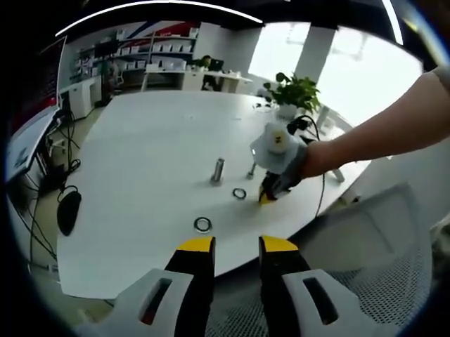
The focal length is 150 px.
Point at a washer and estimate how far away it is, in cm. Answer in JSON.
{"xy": [202, 219], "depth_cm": 28.5}
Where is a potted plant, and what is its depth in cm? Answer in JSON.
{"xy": [294, 94], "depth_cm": 85.3}
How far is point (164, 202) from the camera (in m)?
0.289
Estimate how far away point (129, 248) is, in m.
0.191
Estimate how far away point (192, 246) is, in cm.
9.4
